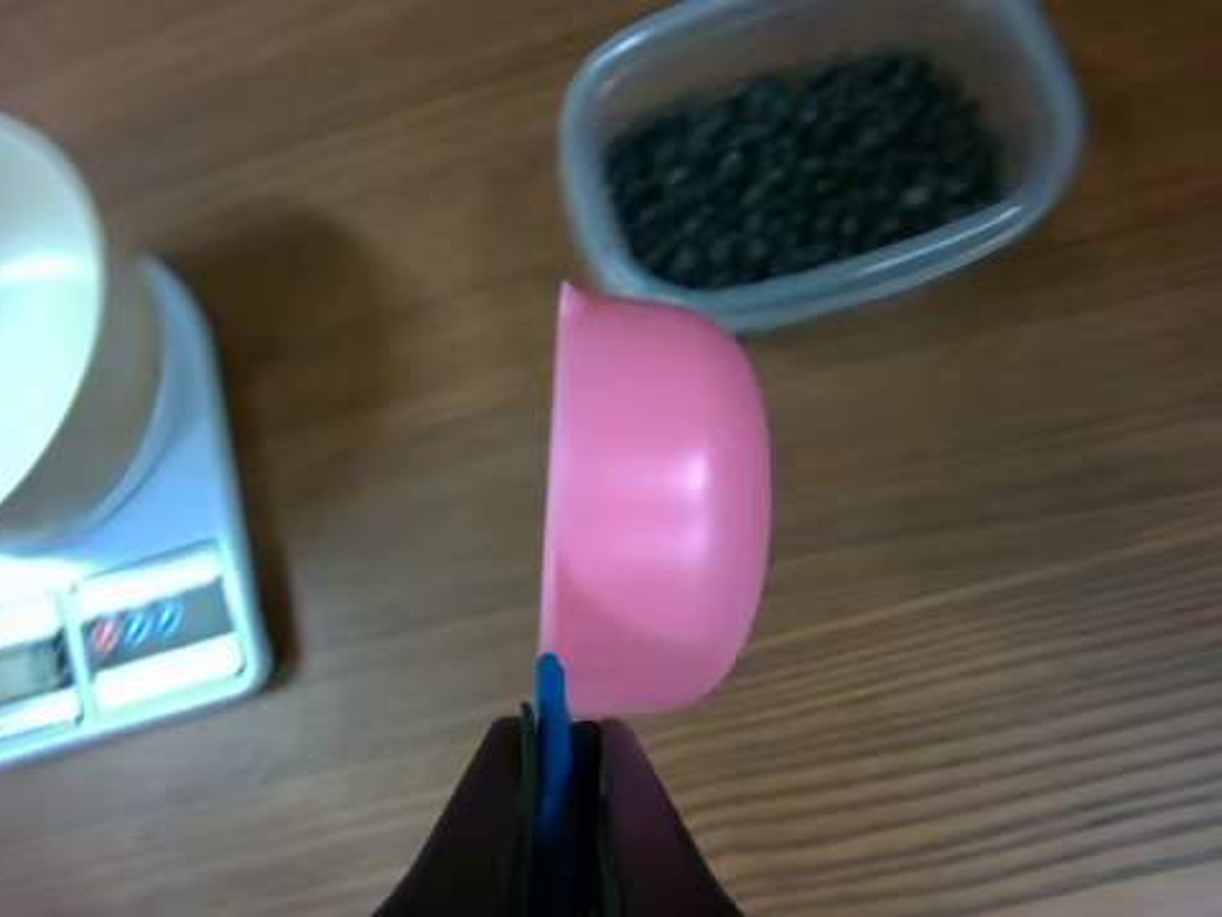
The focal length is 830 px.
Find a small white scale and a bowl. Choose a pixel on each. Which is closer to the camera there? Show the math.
Small white scale: at (82, 635), depth ≈ 33.4 cm
Bowl: at (711, 42), depth ≈ 29.6 cm
Depths: 29.6 < 33.4
Closer: bowl
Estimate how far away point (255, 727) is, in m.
0.34
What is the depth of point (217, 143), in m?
0.40
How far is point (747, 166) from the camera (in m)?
0.29
